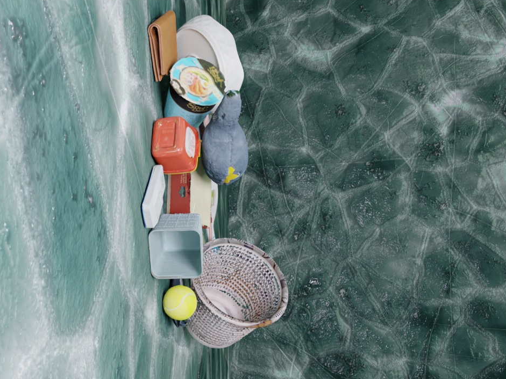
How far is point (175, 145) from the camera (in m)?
0.856
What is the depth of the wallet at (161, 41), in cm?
93.8
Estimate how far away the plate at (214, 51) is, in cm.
101.3
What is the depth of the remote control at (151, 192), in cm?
84.0
